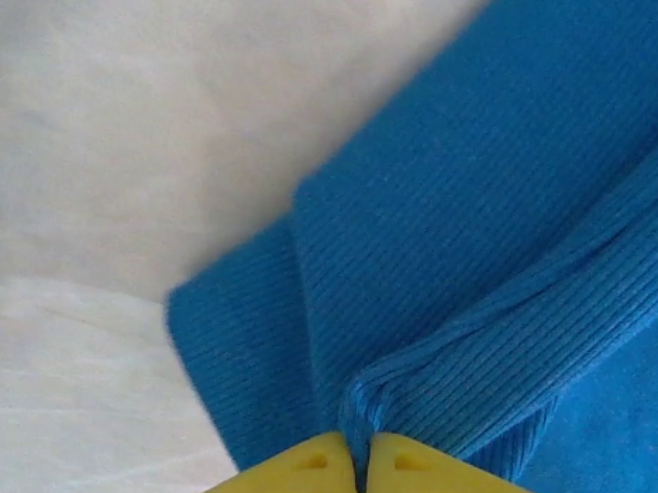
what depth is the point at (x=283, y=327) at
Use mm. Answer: ~127 mm
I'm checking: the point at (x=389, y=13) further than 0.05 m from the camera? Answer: yes
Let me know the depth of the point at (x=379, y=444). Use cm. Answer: ~8.3 cm
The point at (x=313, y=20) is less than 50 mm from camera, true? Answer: no
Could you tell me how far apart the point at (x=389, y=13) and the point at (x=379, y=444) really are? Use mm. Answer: ~89 mm
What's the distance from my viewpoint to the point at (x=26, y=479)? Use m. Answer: ~0.157 m
